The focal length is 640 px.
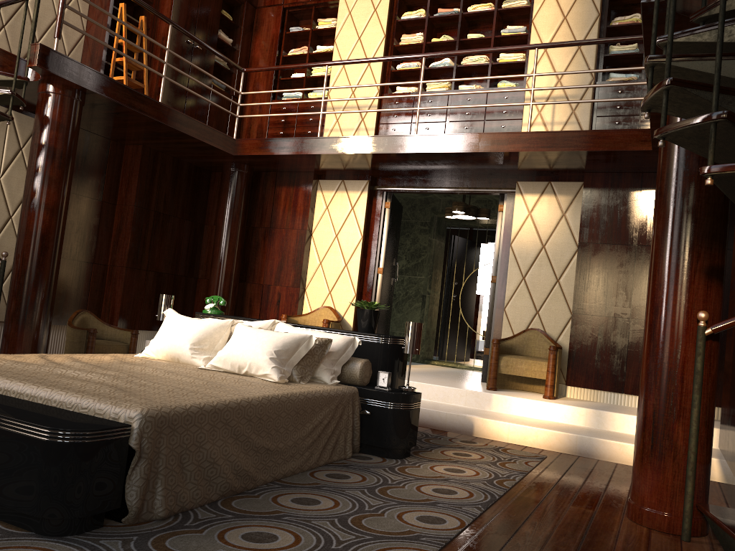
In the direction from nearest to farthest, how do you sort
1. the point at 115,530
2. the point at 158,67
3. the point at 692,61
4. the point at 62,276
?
1. the point at 115,530
2. the point at 692,61
3. the point at 62,276
4. the point at 158,67

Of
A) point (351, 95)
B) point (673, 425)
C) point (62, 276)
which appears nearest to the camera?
point (673, 425)

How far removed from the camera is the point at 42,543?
72.1 inches

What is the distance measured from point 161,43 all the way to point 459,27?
2.94m

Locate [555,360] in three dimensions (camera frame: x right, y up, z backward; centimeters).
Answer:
(148, -67, -503)

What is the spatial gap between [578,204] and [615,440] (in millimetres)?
2221

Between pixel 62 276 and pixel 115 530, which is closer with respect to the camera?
pixel 115 530

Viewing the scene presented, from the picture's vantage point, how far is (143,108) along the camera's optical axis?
5.21 meters

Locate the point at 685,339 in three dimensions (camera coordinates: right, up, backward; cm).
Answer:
(136, -27, -271)

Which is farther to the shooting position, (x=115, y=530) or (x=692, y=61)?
(x=692, y=61)

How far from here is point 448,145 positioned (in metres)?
5.34

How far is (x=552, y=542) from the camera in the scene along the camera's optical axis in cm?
238

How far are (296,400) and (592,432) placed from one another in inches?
97.6

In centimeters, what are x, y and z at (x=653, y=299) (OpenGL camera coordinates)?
(128, -11, -284)

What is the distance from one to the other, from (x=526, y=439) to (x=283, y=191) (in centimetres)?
373

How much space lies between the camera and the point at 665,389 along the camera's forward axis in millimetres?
2733

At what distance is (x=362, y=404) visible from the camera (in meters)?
3.53

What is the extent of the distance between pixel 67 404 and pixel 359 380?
5.69 feet

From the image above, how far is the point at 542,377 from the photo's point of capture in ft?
16.7

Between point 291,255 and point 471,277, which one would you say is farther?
point 471,277

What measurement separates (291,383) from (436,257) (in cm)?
503

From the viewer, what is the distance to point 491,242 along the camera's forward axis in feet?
25.7

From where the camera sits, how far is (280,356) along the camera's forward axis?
3.27 m
